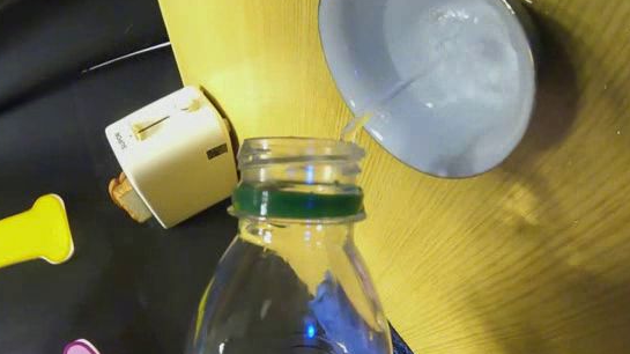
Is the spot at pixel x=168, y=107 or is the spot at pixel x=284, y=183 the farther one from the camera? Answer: The spot at pixel x=168, y=107
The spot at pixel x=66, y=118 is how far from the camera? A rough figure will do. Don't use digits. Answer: Seven hundred forty-seven millimetres
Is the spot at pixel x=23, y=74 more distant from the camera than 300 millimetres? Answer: Yes
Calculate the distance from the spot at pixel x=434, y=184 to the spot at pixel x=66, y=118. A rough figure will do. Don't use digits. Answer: Eight hundred sixty-one millimetres
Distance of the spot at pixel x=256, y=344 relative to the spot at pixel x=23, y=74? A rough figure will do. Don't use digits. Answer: One thousand forty-six millimetres
